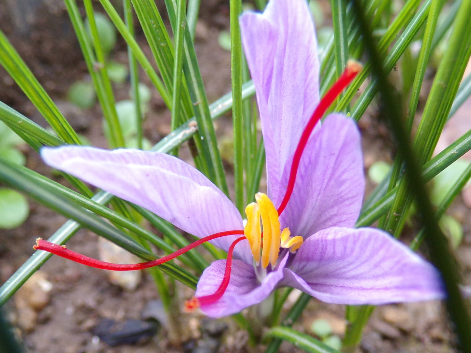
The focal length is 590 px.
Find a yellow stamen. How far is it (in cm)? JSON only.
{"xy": [269, 232], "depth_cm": 10.0}
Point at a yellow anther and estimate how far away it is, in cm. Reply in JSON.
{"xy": [268, 230], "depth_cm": 10.0}
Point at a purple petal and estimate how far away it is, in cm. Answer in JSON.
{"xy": [155, 189], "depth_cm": 9.0}
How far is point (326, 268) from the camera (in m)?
0.102
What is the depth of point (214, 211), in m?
0.099
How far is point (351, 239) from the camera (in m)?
0.094
